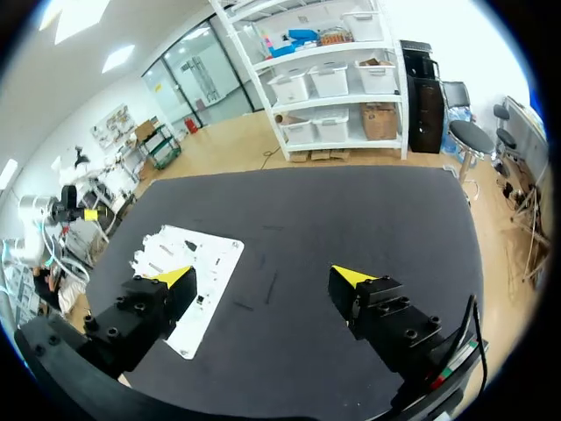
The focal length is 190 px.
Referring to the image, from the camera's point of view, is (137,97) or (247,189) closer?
(247,189)

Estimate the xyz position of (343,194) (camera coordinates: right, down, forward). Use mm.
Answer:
(146, -22, 354)

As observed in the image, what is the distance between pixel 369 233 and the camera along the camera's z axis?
0.28 meters

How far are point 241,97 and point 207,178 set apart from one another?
2.92 m

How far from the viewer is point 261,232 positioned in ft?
1.20

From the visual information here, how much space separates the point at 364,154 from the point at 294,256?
138.0 centimetres

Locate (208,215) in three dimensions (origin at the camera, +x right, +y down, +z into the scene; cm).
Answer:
(-16.1, 2.6, 46.3)

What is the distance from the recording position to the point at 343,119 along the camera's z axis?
119.6 centimetres

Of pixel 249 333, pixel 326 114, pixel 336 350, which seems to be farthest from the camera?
pixel 326 114

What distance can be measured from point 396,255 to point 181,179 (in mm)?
741

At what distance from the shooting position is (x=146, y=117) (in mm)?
3067

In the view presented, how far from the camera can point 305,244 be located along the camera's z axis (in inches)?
12.35

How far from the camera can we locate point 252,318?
253 millimetres

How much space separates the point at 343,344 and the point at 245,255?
233 mm

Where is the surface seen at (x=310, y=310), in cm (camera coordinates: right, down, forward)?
(5.9, 15.4, 23.4)

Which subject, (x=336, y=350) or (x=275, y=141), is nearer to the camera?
(x=336, y=350)

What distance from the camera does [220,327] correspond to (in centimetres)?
25.6

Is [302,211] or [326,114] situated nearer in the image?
[302,211]

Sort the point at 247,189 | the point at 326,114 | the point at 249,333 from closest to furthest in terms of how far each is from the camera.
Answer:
the point at 249,333 → the point at 247,189 → the point at 326,114

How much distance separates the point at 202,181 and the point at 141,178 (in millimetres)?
3426

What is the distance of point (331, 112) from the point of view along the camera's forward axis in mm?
1295

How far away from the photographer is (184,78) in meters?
2.69

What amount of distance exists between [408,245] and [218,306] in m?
0.34
